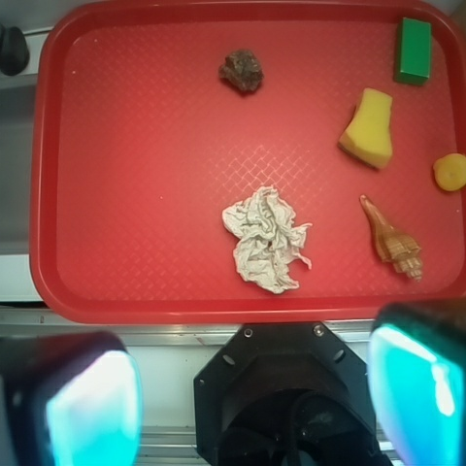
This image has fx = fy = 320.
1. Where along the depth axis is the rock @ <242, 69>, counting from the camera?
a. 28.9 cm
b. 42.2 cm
a
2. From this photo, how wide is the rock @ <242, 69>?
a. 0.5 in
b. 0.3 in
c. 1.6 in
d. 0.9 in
c
